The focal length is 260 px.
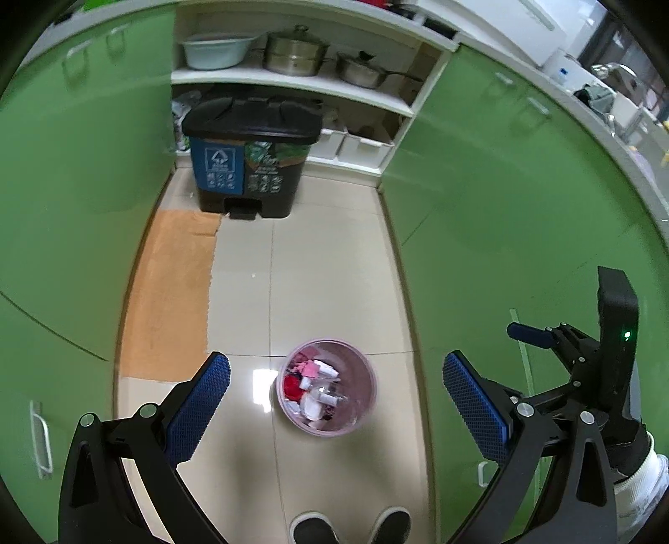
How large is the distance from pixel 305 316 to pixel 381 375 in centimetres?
29.4

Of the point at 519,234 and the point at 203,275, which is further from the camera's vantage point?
the point at 203,275

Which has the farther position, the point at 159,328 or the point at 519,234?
the point at 159,328

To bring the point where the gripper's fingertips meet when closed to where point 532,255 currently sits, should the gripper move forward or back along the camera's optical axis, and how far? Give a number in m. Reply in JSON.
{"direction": "forward", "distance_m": 0.273}

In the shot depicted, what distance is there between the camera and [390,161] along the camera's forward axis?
1.01 meters

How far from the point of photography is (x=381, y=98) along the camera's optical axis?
2.604 feet

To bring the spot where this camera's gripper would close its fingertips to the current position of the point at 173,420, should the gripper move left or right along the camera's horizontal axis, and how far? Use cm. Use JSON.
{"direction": "left", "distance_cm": 5.3}

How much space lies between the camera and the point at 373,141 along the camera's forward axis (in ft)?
3.07

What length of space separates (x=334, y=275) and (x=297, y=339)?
0.846ft

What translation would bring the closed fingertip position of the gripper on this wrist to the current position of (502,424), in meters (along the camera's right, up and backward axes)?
(0.052, -0.010, 0.071)

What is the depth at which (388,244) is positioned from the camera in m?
1.00

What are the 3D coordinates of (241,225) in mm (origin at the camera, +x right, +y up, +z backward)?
(-339, 208, -848)

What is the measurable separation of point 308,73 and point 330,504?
4.613ft

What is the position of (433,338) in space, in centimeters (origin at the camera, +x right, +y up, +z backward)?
(28.5, -16.1, -71.4)

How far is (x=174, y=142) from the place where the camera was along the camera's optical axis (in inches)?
30.71

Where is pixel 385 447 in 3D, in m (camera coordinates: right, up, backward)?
(0.141, -0.481, -0.640)

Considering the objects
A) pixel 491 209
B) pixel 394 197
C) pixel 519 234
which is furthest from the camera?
pixel 394 197

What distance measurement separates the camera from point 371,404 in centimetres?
49.6

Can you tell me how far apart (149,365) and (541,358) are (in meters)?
0.94

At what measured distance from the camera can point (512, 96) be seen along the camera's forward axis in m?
0.37

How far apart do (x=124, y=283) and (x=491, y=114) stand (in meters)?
1.12

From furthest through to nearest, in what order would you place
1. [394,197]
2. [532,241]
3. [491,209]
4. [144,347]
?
[394,197] → [144,347] → [491,209] → [532,241]

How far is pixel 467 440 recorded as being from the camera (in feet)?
1.66

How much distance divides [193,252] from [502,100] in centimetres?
99.9

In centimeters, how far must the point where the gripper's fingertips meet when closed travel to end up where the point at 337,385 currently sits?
56.5

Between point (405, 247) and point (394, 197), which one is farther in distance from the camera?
point (394, 197)

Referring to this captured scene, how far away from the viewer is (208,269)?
73.8 centimetres
